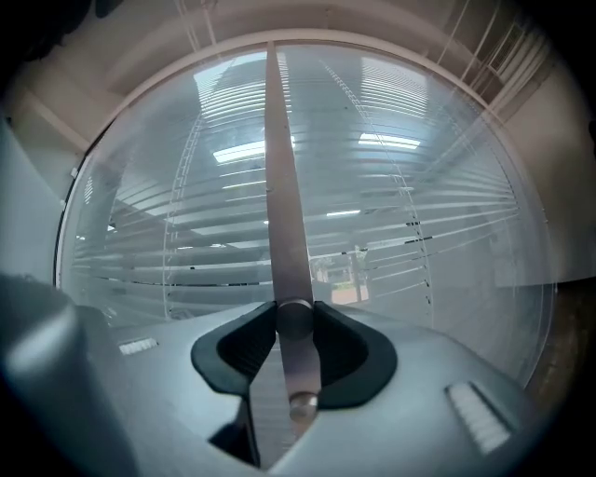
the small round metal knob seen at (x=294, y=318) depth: 9.5 centimeters
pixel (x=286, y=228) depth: 11.1 centimeters
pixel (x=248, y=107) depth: 23.7 centimeters
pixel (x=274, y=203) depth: 11.5 centimeters
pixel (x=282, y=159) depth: 12.1 centimeters
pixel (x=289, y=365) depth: 9.6 centimeters
